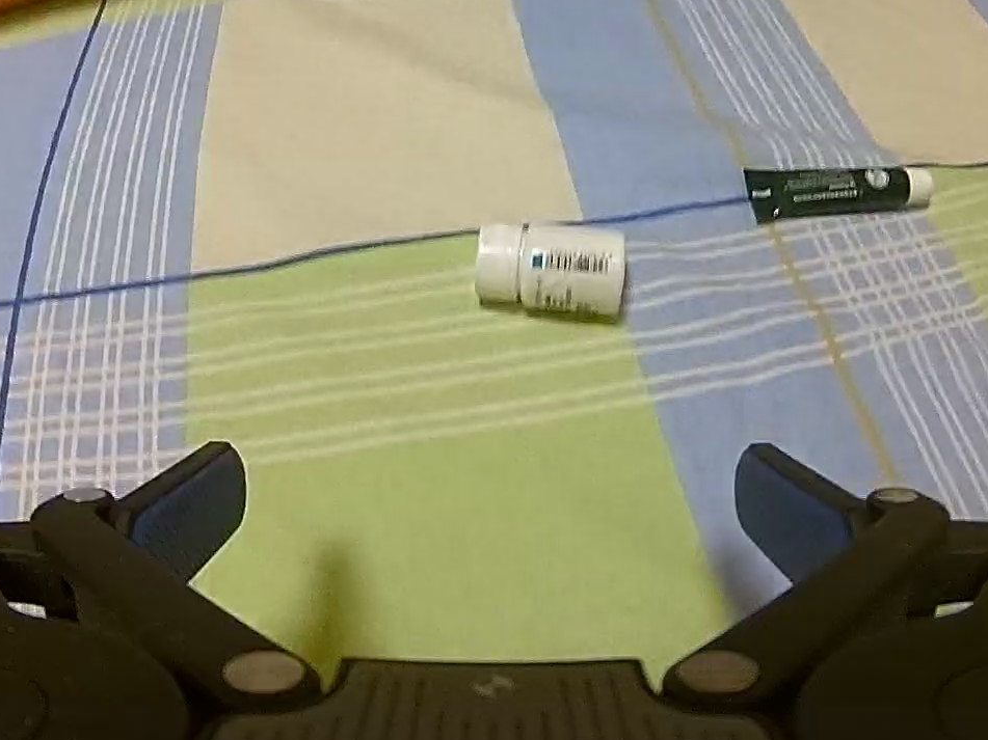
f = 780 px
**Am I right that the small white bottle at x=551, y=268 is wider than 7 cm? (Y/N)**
N.

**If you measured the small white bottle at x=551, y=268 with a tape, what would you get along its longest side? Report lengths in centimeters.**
4.7 cm.

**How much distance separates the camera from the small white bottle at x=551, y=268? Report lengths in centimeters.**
24.3 cm.

